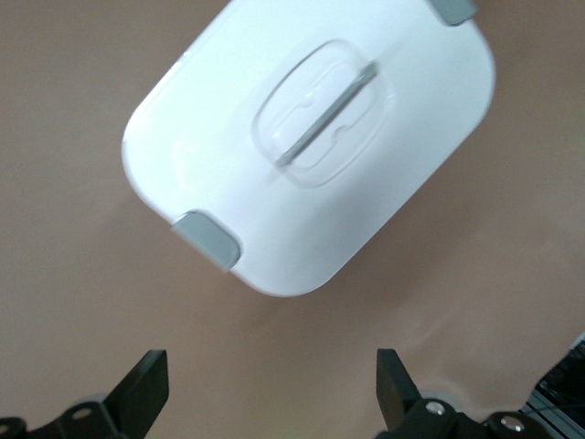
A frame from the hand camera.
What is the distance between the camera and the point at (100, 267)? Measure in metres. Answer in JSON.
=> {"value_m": 0.446}
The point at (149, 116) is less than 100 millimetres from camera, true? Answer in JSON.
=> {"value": false}
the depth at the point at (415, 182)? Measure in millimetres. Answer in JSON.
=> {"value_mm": 359}
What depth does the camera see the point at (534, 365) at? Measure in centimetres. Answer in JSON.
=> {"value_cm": 65.8}
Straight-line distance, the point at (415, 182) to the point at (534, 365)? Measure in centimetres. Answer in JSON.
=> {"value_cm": 53.9}
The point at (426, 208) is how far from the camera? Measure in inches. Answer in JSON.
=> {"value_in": 21.1}
